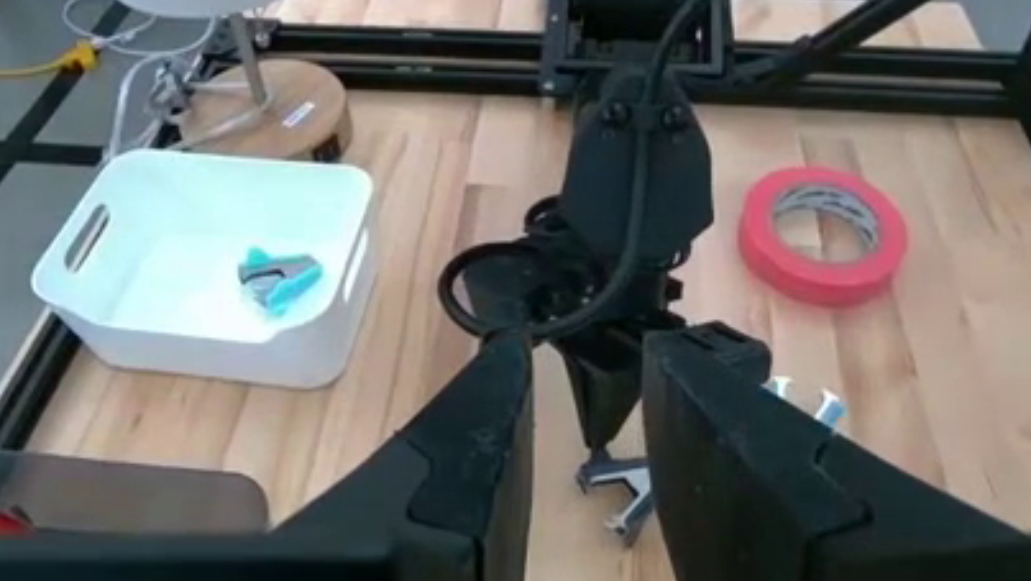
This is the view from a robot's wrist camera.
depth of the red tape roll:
64.1 cm
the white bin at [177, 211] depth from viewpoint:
61.4 cm
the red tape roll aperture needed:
11.4 cm
